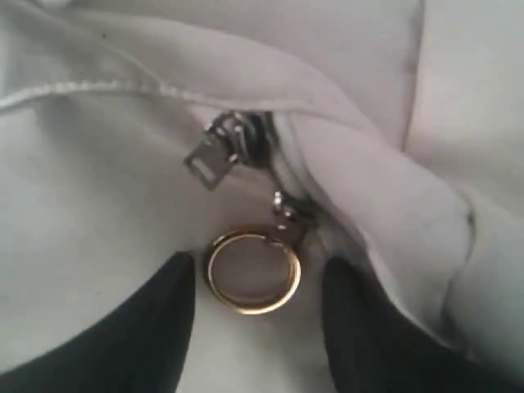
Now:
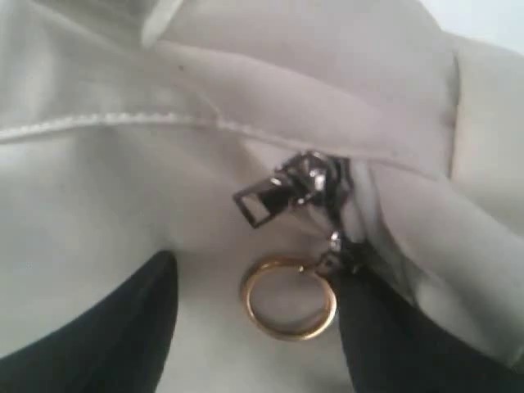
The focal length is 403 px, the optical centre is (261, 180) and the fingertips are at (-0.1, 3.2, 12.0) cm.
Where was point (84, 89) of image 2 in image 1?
[35, 60]
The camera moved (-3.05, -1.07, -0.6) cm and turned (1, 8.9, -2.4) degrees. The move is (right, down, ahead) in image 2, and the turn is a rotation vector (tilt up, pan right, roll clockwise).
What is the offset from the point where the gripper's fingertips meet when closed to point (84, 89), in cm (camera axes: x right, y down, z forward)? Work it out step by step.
Match in image 1: (35, 60)
Lens distortion: small
Corrected for the turn = (35, 60) rotated by (-1, -8.9, 2.4) degrees = (-48, 43)
Shift in x = -48 - 84 = -132 px
Pixels from centre = -48 - 261 = -309 px
Depth = (focal length * move right - pixels from centre * move ahead) / shift = (403 * (-3.05) - (-309) * (-0.6)) / (-132) = (-1229.15 - 185.4) / (-132) = -1414.55 / (-132) = 10.7 cm
Right of the camera = (x - centre x) * depth / focal length = (84 - 261) * 10.7 / 403 = -4.7 cm
Down from the camera = (y - centre y) * depth / focal length = (89 - 180) * 10.7 / 403 = -2.4 cm
From the fingertips = (right, down, depth) - fingertips = (-4.7, -2.4, 10.7) - (-0.1, 3.2, 12.0) = (-4.6, -5.6, -1.3) cm
Is that point where the fingertips would close? no
